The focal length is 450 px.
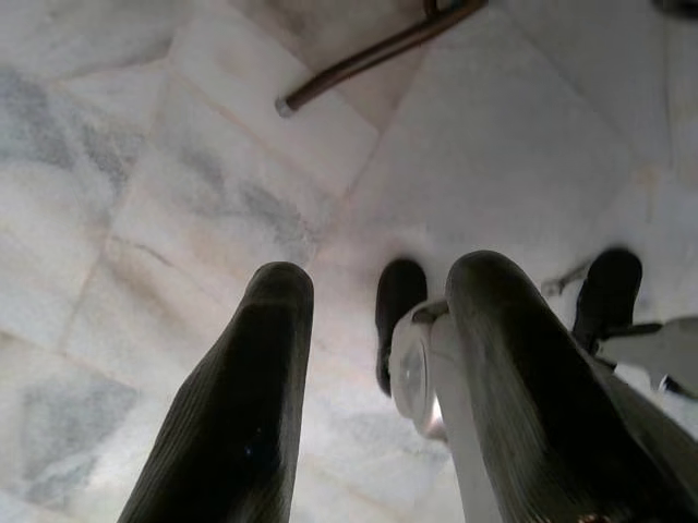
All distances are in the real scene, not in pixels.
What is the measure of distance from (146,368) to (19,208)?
29.8cm

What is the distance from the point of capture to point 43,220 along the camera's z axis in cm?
64.1

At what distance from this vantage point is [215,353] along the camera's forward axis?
69 mm

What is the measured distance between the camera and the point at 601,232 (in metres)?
0.629

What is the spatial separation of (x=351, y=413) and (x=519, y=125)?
0.477 m

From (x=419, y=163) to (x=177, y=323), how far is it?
1.376ft

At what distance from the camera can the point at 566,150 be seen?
0.617 metres

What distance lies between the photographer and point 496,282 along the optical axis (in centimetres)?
8.8

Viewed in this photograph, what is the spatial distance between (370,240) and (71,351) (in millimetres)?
477

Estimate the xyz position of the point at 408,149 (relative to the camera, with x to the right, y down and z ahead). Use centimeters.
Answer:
(7.8, -15.4, 61.7)

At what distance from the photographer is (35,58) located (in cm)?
61.6

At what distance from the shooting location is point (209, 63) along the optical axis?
60.9 cm

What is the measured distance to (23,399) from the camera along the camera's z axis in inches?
26.40

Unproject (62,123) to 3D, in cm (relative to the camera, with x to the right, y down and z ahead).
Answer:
(-41.2, -19.4, 62.5)

